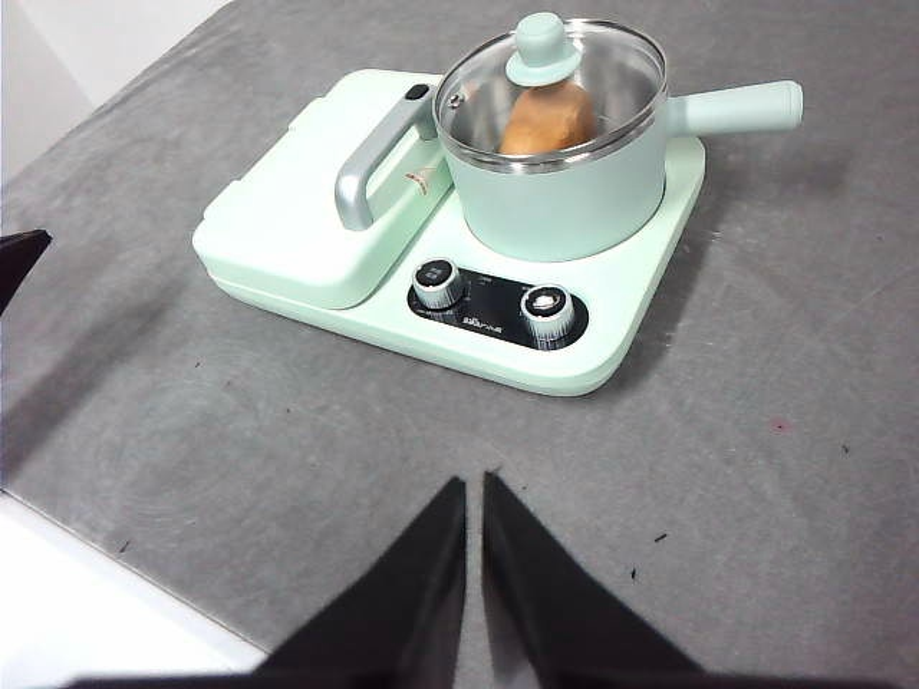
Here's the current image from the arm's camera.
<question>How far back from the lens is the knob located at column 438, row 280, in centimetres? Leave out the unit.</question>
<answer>44.4</answer>
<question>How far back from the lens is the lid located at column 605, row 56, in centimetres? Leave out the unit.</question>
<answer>45.9</answer>
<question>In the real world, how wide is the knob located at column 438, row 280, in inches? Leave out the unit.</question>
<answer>1.3</answer>
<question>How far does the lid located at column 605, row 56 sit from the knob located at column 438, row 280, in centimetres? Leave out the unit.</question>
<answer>19.8</answer>
